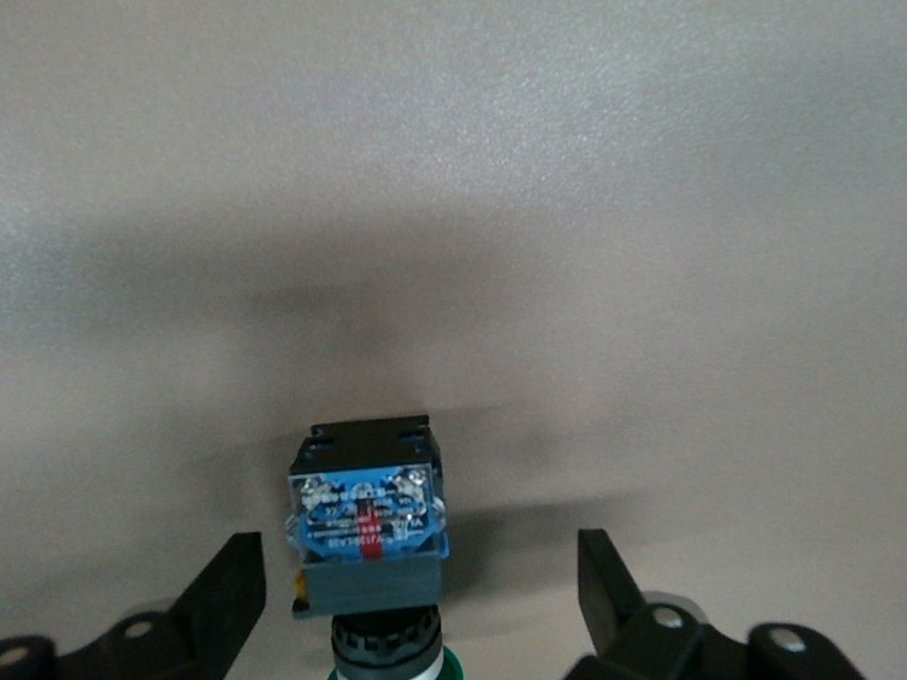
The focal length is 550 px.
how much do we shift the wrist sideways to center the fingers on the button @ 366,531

left 1.0 centimeters

